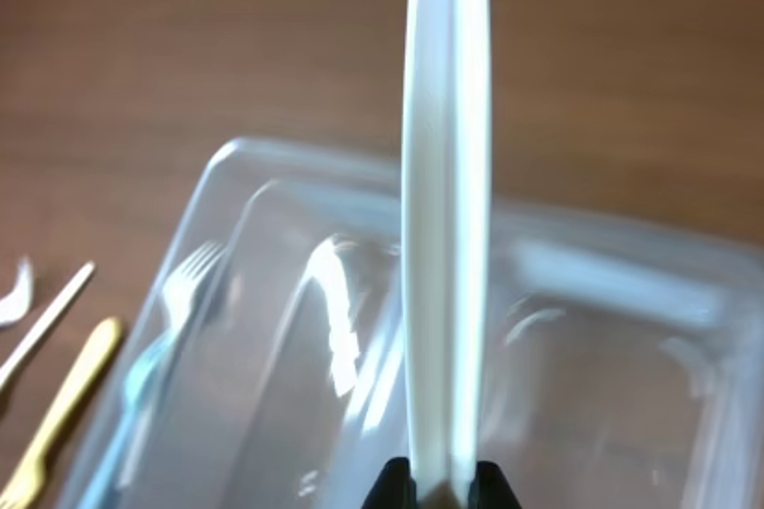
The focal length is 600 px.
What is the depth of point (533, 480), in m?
0.30
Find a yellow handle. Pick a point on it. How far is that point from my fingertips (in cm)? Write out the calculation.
Where the fingertips would meet: at (440, 488), depth ≈ 9.5 cm
Yellow handle: at (100, 347), depth ≈ 41.9 cm
Ahead = object depth - fingertip depth = 41.9 - 9.5 = 32.4 cm
Right of the fingertips ≈ -24.0 cm
Down from the fingertips ≈ 2.1 cm
Total distance = √(ahead² + right² + down²) = √(32.4² + (-24.0)² + 2.1²) = 40.4 cm
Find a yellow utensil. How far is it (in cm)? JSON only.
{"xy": [26, 482], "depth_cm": 40.7}
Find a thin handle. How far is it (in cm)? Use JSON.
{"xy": [34, 335], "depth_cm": 44.7}
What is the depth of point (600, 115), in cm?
34.9
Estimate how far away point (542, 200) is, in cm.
34.4
